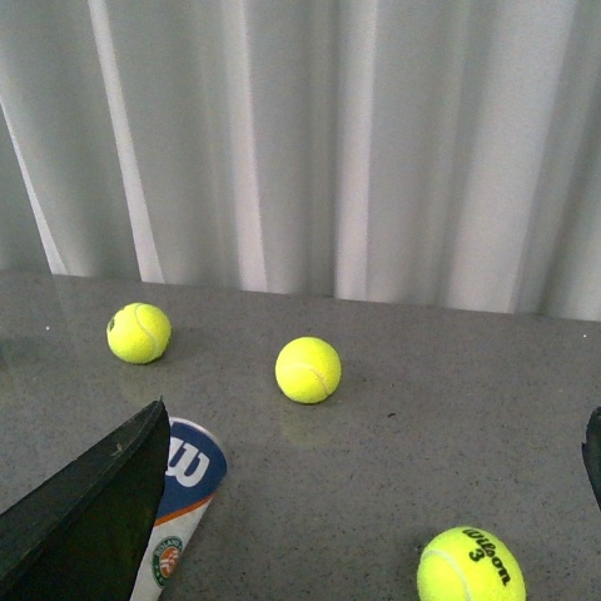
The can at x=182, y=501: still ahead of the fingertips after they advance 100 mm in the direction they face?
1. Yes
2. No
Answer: 1. Yes
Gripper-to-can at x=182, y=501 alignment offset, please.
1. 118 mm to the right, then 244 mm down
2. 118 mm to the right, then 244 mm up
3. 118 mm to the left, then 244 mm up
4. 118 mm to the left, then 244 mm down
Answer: 4. 118 mm to the left, then 244 mm down
